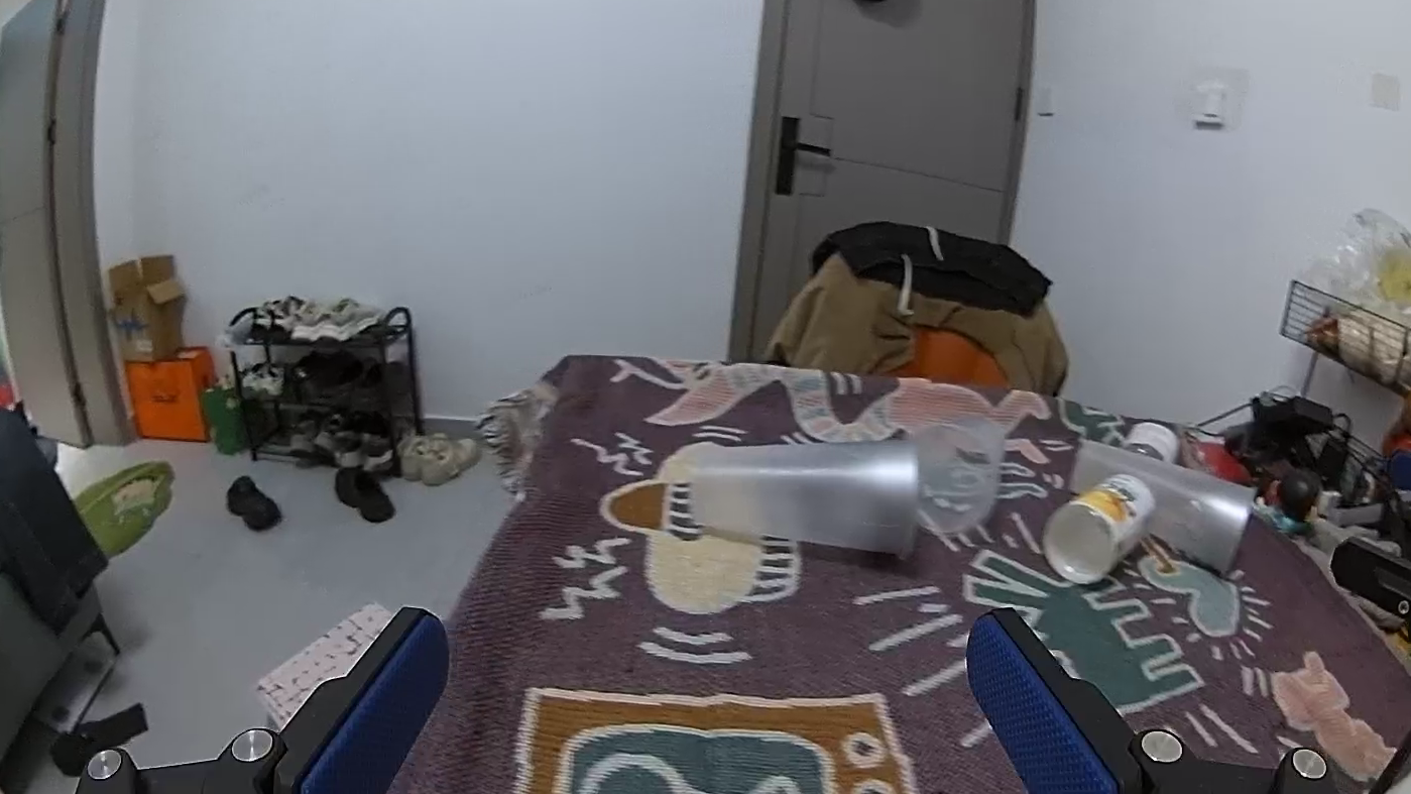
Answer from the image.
Question: Image-space vertical direction needed to move the patterned woven cloth at (x=706, y=787) onto the frosted cup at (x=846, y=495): up or down?
Answer: up

Question: Would you say the frosted cup is narrower than 12 cm? Yes or no?
Answer: yes

Question: hey, quick one: if someone slid the frosted cup over to the patterned woven cloth at (x=706, y=787), would it be getting closer to the camera or farther from it?
Answer: closer

